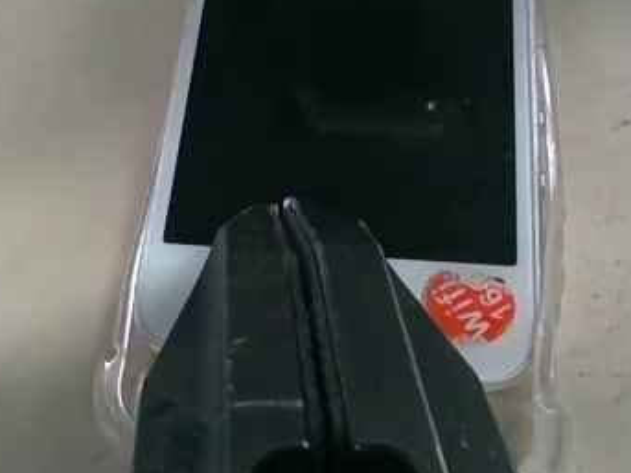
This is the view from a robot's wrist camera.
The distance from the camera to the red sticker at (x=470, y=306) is 9.8 cm.
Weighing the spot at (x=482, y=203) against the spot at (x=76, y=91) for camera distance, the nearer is the spot at (x=482, y=203).
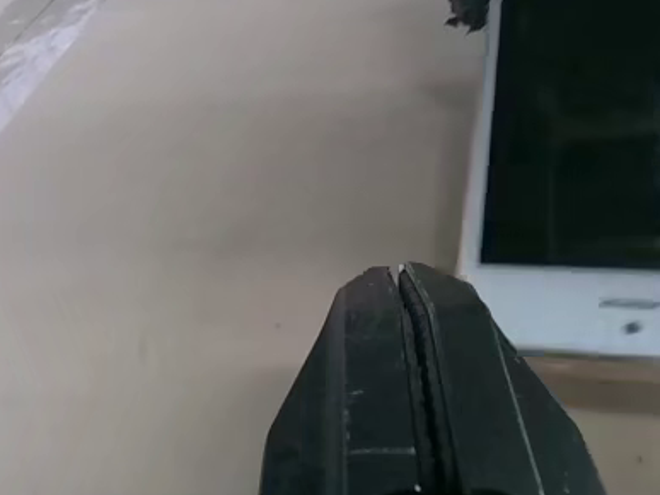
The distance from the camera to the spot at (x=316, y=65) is 21.1 cm.
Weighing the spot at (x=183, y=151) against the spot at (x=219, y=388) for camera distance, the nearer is the spot at (x=219, y=388).
